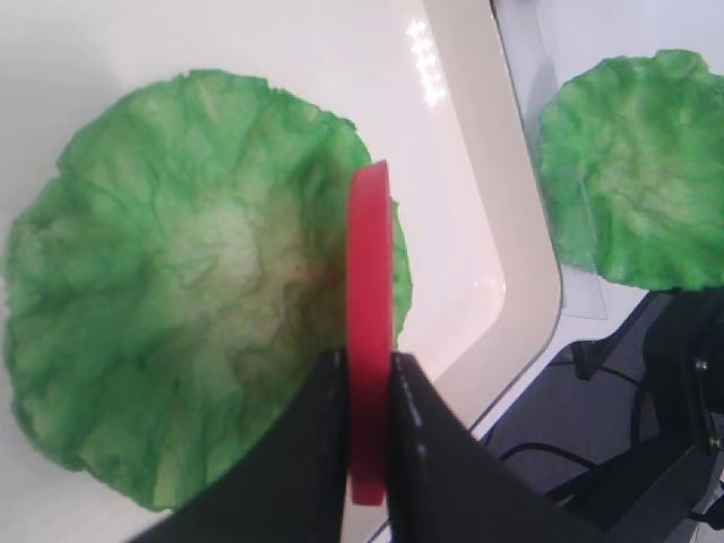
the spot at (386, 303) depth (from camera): 10.7cm
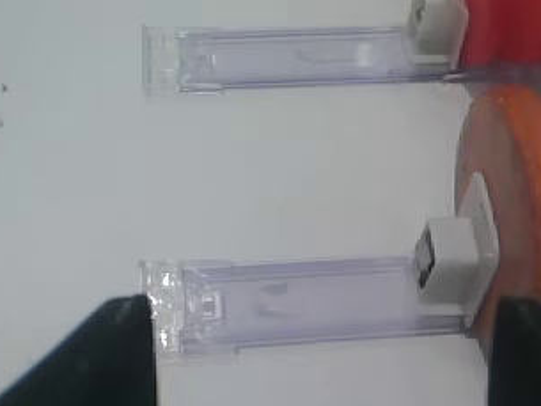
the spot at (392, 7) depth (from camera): 43.0cm
